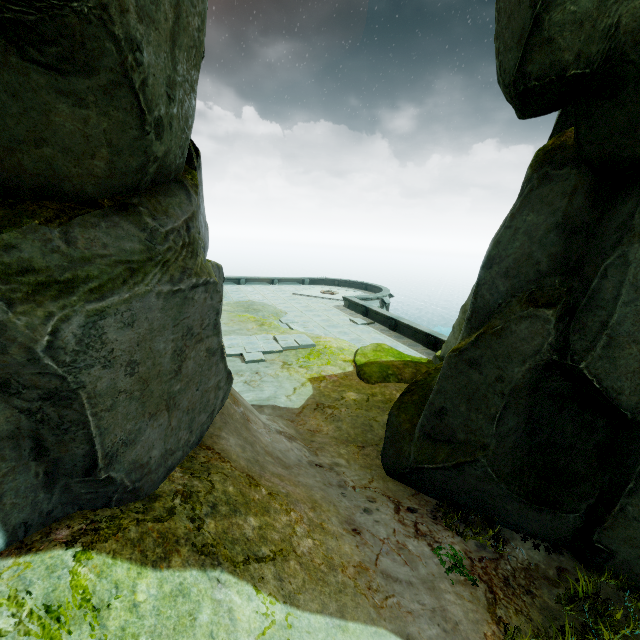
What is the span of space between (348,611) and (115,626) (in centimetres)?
235

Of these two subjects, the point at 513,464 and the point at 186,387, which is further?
the point at 513,464

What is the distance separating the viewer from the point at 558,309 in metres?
4.61

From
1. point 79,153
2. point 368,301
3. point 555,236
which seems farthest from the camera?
point 368,301

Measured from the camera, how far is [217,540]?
3189 mm

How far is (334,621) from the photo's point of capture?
10.7ft

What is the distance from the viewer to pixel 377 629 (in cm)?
340

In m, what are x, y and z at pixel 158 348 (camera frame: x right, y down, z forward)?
(-1.41, 0.25, 2.80)

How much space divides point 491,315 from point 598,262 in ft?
5.41

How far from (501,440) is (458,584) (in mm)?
2160

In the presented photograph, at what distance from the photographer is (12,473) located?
226 centimetres

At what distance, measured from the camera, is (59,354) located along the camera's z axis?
6.84 ft

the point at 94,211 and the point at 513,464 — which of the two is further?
the point at 513,464

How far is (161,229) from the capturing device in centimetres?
282

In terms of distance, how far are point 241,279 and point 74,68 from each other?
3390 centimetres

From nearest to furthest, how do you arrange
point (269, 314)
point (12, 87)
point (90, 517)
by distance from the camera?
point (12, 87) < point (90, 517) < point (269, 314)

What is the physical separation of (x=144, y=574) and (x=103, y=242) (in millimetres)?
2634

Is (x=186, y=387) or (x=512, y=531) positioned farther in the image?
(x=512, y=531)

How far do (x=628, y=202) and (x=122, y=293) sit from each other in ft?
19.1

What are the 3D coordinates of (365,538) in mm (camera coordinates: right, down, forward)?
(673, 3230, 4730)

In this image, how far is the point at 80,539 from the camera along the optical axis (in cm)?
248

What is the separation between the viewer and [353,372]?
12344mm

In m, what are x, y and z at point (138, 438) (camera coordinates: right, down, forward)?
(-1.63, 1.06, 2.87)
